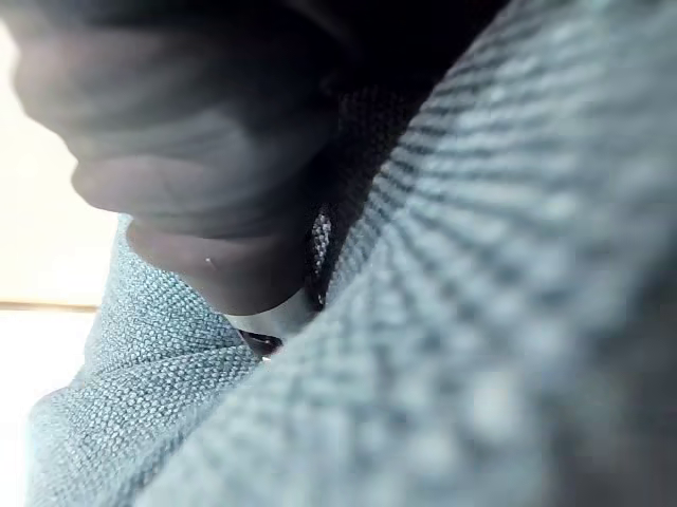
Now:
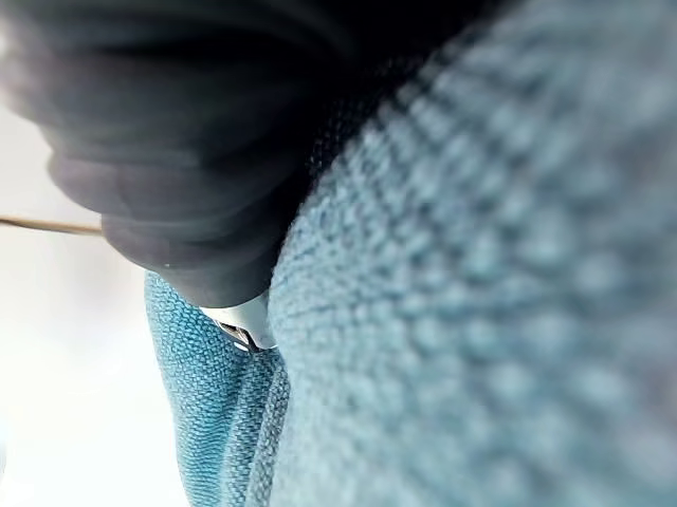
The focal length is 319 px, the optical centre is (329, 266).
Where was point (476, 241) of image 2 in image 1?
moved
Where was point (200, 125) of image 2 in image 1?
moved
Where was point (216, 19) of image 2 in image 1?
moved
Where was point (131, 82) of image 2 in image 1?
moved
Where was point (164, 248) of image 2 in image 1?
moved
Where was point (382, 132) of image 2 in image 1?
moved
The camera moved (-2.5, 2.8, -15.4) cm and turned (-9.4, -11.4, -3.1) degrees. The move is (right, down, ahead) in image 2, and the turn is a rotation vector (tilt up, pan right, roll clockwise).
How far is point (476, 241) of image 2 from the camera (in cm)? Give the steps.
Match in image 1: it moved, so can't triangulate
Depth ≈ 4.1 cm
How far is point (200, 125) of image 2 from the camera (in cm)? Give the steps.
Match in image 1: it moved, so can't triangulate
Depth ≈ 5.1 cm
